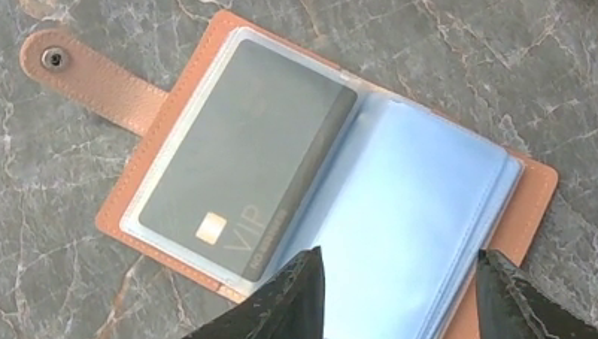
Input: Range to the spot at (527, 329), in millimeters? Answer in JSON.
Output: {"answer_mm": 90}
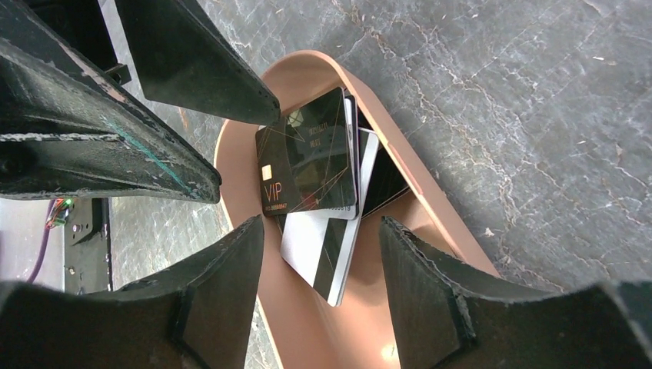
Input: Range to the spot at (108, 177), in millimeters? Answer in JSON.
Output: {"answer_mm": 119}
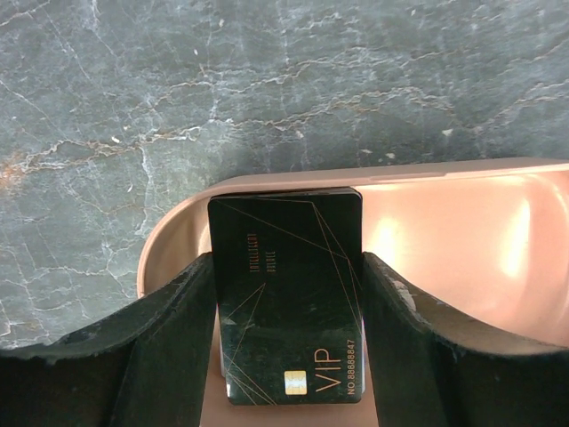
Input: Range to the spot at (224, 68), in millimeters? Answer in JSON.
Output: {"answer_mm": 161}
